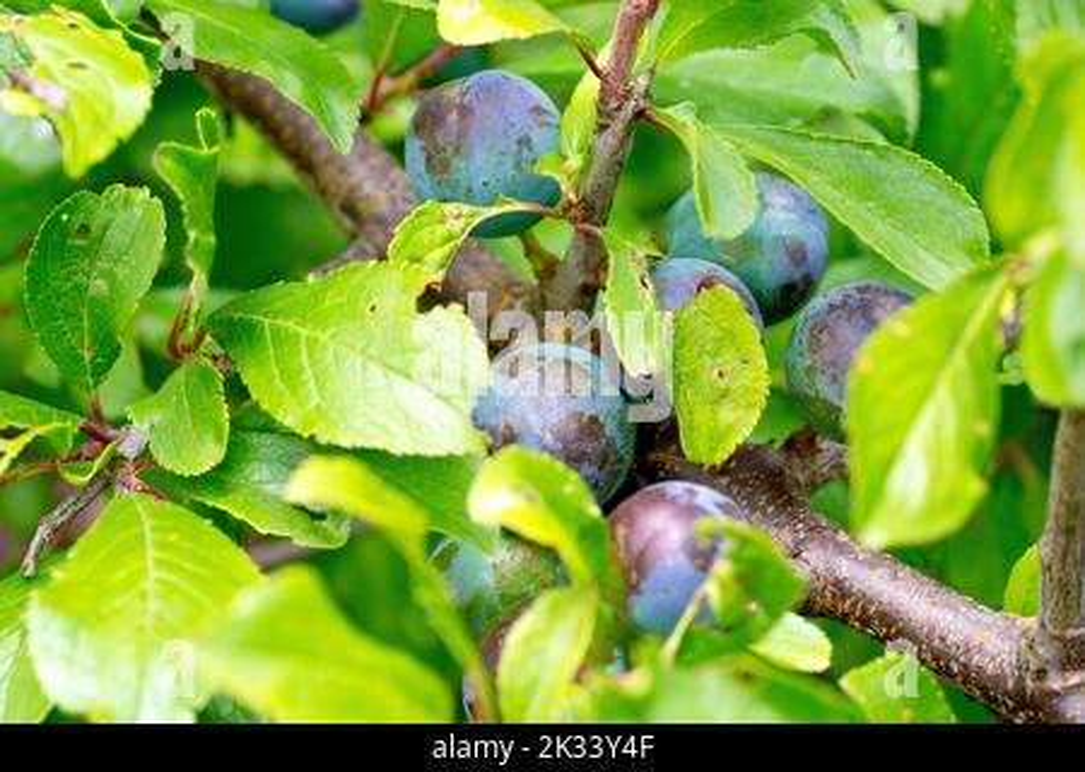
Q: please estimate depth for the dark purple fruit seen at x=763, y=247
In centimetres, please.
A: 21.6 cm
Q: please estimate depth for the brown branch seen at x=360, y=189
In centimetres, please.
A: 24.7 cm
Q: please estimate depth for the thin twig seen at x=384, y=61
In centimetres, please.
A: 24.8 cm
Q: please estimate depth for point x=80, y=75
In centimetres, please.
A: 18.5 cm
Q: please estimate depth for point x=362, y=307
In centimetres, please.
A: 19.2 cm
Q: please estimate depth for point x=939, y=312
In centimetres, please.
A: 16.3 cm
